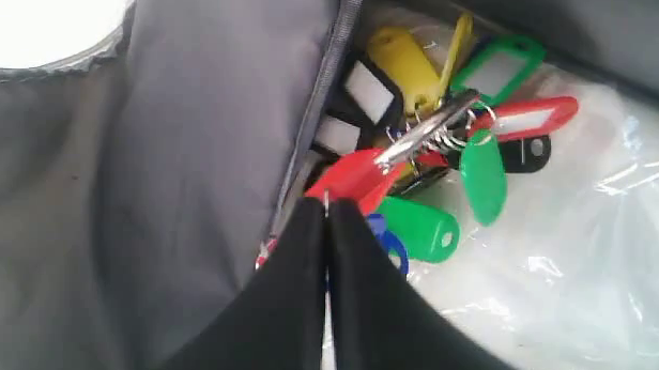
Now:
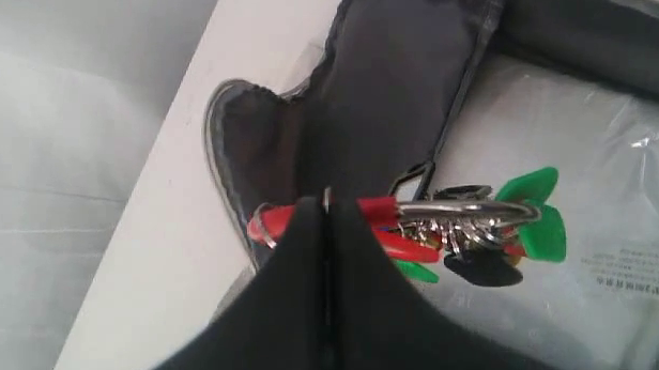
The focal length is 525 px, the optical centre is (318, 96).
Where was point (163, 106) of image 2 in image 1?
out of view
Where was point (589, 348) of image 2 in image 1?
out of view
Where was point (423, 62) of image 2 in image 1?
[254, 31]
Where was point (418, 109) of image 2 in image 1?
[251, 116]
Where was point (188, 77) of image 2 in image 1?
out of view
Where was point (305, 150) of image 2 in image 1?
[110, 149]
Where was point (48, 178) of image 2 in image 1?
out of view
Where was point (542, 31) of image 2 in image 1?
out of view
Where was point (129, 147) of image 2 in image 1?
out of view
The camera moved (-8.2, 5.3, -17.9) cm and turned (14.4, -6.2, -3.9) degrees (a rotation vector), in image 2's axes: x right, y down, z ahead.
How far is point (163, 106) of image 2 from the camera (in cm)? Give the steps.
Match in image 1: out of view, so can't triangulate
Depth by eye ~ 77.1 cm
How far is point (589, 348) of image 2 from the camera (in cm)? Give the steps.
Match in image 1: out of view, so can't triangulate
Depth by eye ~ 32.8 cm
